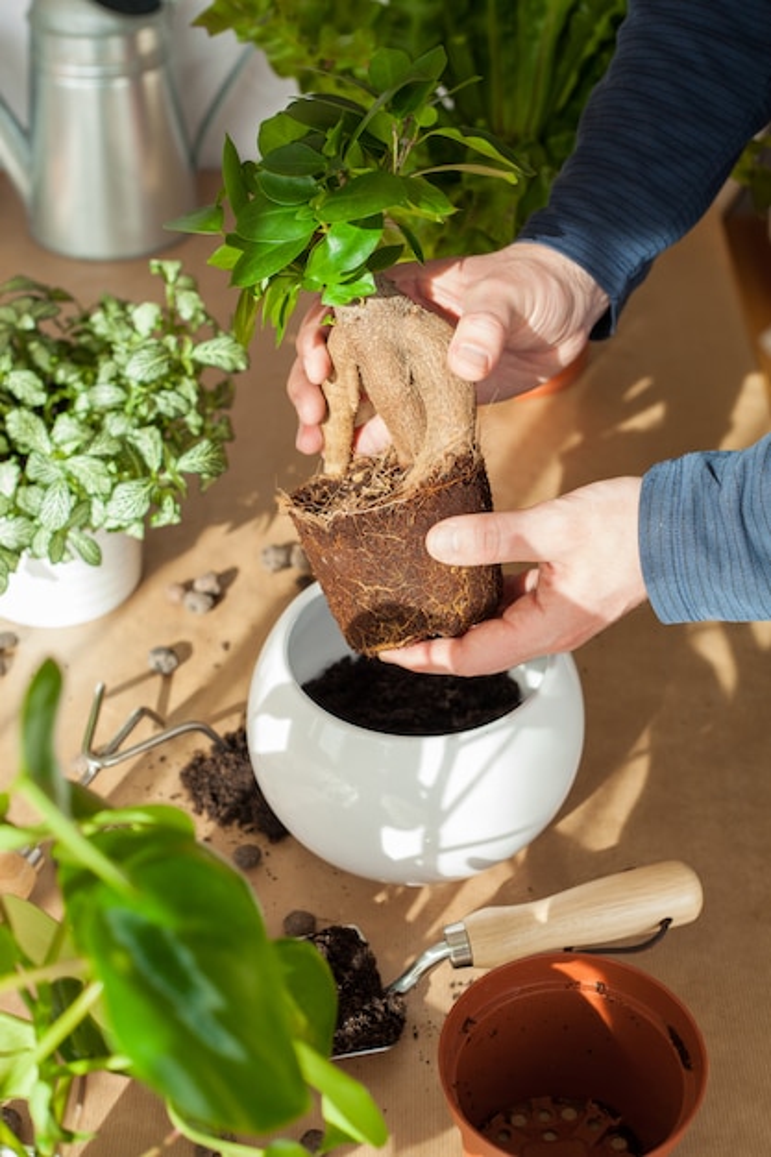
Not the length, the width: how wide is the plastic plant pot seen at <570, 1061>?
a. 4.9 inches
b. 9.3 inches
a.

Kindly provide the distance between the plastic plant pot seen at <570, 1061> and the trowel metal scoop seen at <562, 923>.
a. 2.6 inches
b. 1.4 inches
a.

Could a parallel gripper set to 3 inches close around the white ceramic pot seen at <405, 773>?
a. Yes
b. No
b.

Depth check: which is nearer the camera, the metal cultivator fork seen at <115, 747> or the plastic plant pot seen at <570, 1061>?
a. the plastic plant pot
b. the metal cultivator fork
a.

